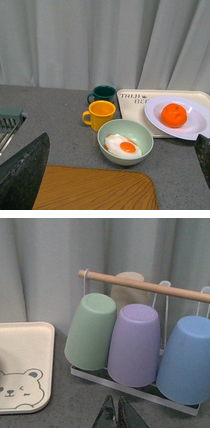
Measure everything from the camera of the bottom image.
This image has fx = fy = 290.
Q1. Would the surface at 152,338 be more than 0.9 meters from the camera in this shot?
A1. no

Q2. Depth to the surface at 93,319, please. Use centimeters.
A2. 39.8 centimeters

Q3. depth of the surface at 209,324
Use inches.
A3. 14.4 inches

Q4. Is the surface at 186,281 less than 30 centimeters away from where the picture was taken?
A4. no

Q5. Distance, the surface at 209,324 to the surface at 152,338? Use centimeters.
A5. 7.2 centimeters

